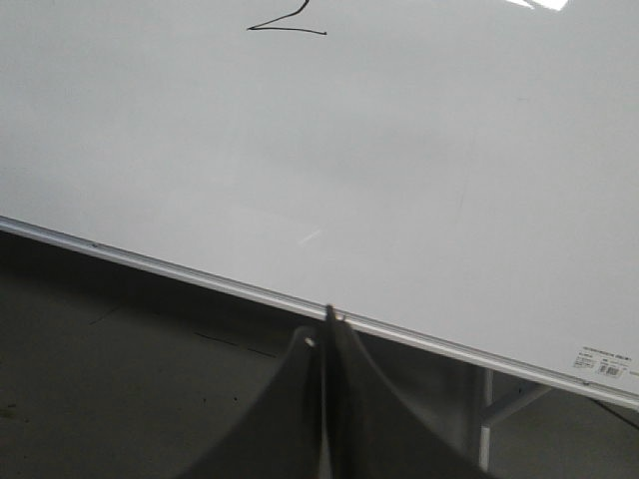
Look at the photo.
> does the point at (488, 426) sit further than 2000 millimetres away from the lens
No.
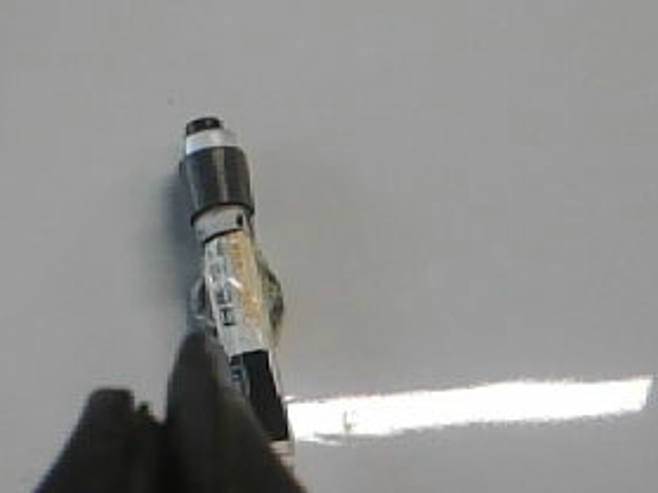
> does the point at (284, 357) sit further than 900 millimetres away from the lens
No.
